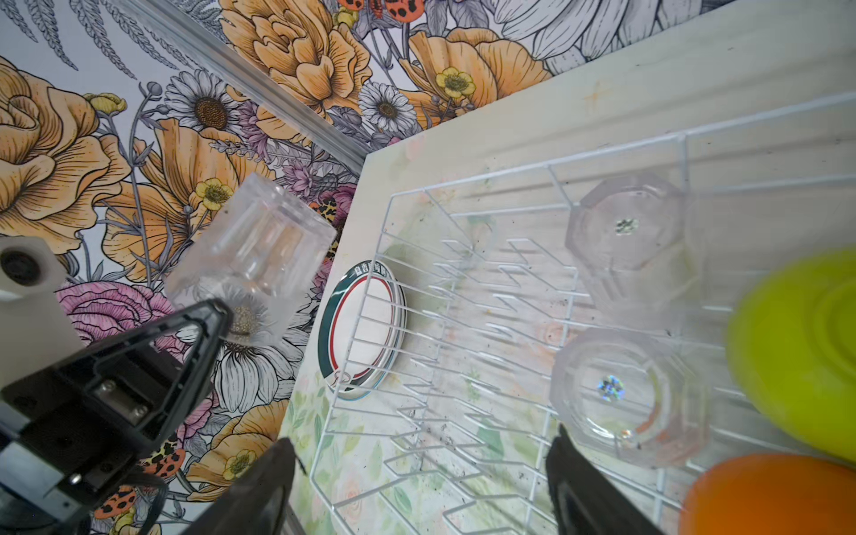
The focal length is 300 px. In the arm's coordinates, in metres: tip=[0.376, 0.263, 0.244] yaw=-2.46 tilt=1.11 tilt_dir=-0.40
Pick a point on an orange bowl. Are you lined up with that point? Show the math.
Orange bowl: pixel (738, 489)
Where the gripper would land if lowered vertically: (613, 441)
Offset right in the image ≈ 0.068 m
Offset up in the image ≈ -0.021 m
Image right, in the arm's axes = (cos(yaw), sin(yaw)) = (cos(-2.46), sin(-2.46)) = (-0.777, -0.630)
Image up, in the arm's axes = (-sin(yaw), cos(yaw)) = (0.630, -0.777)
Move = offset right × image right + offset up × image up = 0.068 × (-0.777, -0.630) + (-0.021) × (0.630, -0.777) = (-0.066, -0.027) m
New position = tip + move = (0.376, 0.263) + (-0.066, -0.027) = (0.310, 0.236) m
Length of the move = √((-0.066)² + (-0.027)²) = 0.071 m
Lined up (within 0.02 m)? 0.071 ≥ 0.02, so no
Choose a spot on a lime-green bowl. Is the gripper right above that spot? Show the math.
Lime-green bowl: pixel (771, 320)
Where the gripper would land if lowered vertically: (613, 441)
Offset right in the image ≈ 0.107 m
Offset up in the image ≈ 0.056 m
Image right, in the arm's axes = (cos(yaw), sin(yaw)) = (cos(-2.46), sin(-2.46)) = (-0.777, -0.630)
Image up, in the arm's axes = (-sin(yaw), cos(yaw)) = (0.630, -0.777)
Move = offset right × image right + offset up × image up = 0.107 × (-0.777, -0.630) + 0.056 × (0.630, -0.777) = (-0.048, -0.111) m
New position = tip + move = (0.376, 0.263) + (-0.048, -0.111) = (0.328, 0.152) m
Length of the move = √((-0.048)² + (-0.111)²) = 0.121 m
Lined up (within 0.02 m)? 0.121 ≥ 0.02, so no
